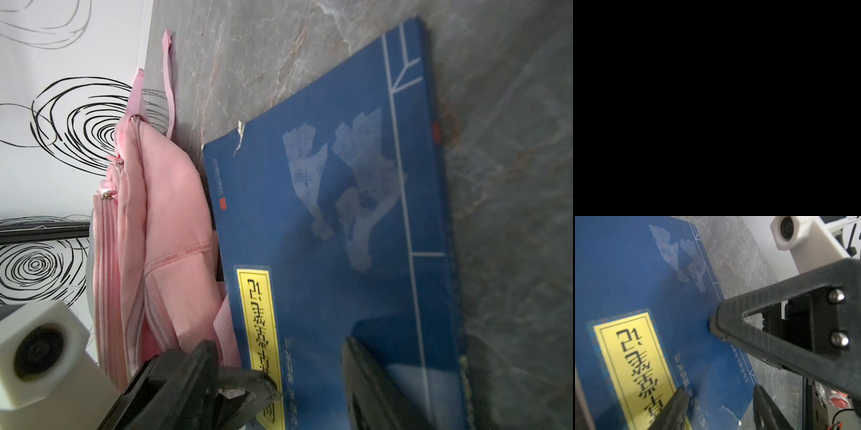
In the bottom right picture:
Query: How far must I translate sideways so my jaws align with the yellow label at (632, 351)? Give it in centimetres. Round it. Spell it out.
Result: left by five centimetres
